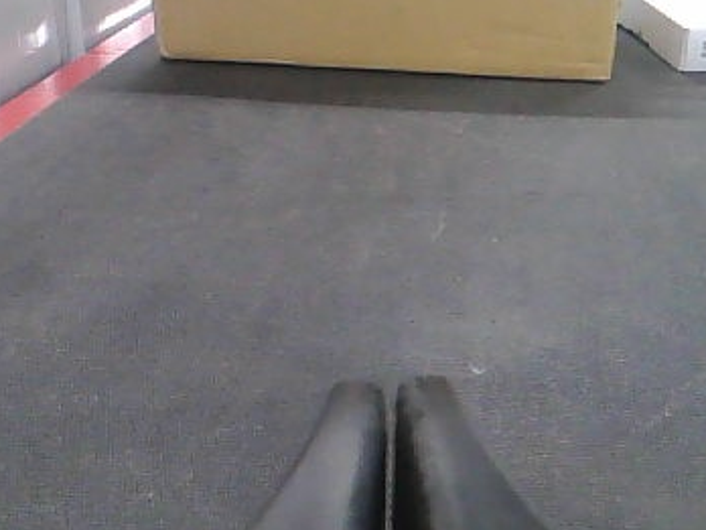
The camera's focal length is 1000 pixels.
The point at column 469, row 177 is at a depth of seventy-two centimetres.
The depth of the point at column 274, row 289 is fifty-six centimetres.
In camera coordinates, the point at column 283, row 202 has a depth of sixty-eight centimetres.
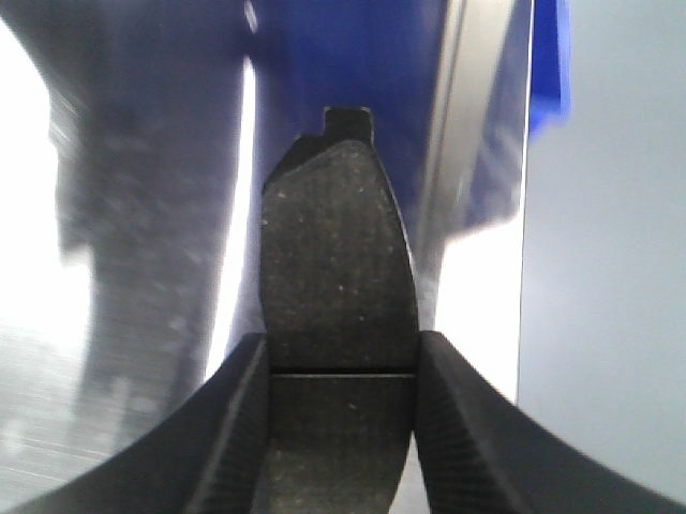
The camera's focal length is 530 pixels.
The point at column 486, row 314 is at a depth of thirty-two centimetres.
The depth of the point at column 226, row 336 is thirty-two centimetres.
In camera coordinates, the point at column 14, row 287 has a depth of thirty-four centimetres.
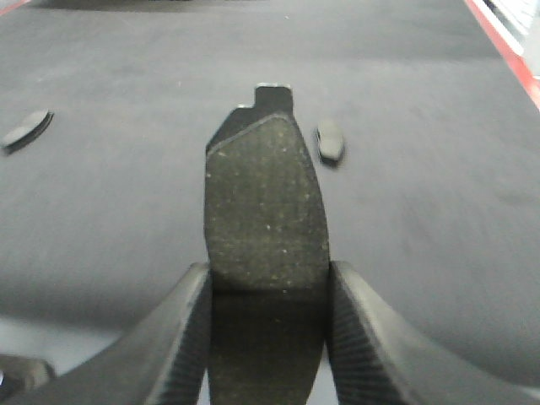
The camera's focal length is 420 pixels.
The point at column 126, row 356 is at a depth of seven centimetres.
The depth of the point at column 391, row 41 is ninety-one centimetres.
In camera coordinates, the point at column 471, row 375 has a depth of seven centimetres.
